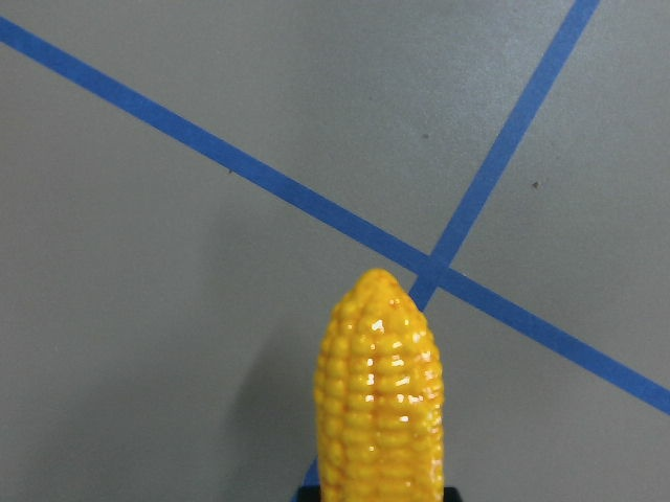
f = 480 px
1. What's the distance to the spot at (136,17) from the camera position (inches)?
~8.5 inches
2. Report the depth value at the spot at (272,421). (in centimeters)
~21.8 centimeters
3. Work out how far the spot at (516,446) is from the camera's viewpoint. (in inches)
~8.6 inches
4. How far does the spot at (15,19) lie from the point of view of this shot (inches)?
~8.5 inches
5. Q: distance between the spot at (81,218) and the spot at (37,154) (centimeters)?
~3.5 centimeters
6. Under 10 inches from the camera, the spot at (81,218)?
Yes
